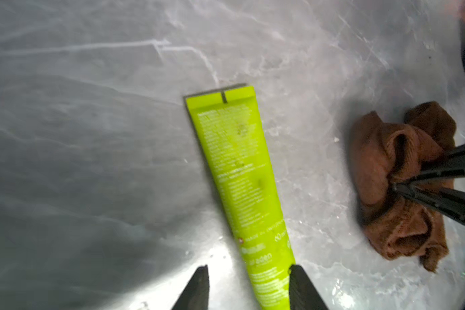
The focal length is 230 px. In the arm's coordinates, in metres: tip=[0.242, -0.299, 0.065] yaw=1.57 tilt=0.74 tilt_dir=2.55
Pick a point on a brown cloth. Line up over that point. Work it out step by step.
Brown cloth: at (390, 148)
Where the gripper would land: (218, 244)
Error right in the picture ≈ 0.117 m
Error up in the picture ≈ 0.058 m
Picture right, in the arm's axes = (cos(yaw), sin(yaw)) = (cos(1.57), sin(1.57)) = (0.001, 1.000)
Picture up, in the arm's axes = (-sin(yaw), cos(yaw)) = (-1.000, 0.001)
Move = error right × picture right + error up × picture up = 0.117 × (0.001, 1.000) + 0.058 × (-1.000, 0.001) = (-0.058, 0.117) m
Target = tip + move = (0.242, -0.299) + (-0.058, 0.117) = (0.184, -0.182) m
Length of the move = √((-0.058)² + 0.117²) = 0.131 m
Lined up to begin with (within 0.02 m)? 0.131 ≥ 0.02, so no
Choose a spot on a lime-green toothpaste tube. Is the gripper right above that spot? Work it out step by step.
Lime-green toothpaste tube: at (224, 112)
Where the gripper would land: (218, 244)
Error right in the picture ≈ -0.002 m
Error up in the picture ≈ 0.075 m
Picture right, in the arm's axes = (cos(yaw), sin(yaw)) = (cos(1.57), sin(1.57)) = (0.001, 1.000)
Picture up, in the arm's axes = (-sin(yaw), cos(yaw)) = (-1.000, 0.001)
Move = error right × picture right + error up × picture up = -0.002 × (0.001, 1.000) + 0.075 × (-1.000, 0.001) = (-0.075, -0.002) m
Target = tip + move = (0.242, -0.299) + (-0.075, -0.002) = (0.167, -0.301) m
Length of the move = √((-0.075)² + (-0.002)²) = 0.075 m
Lined up (within 0.02 m)? 0.075 ≥ 0.02, so no
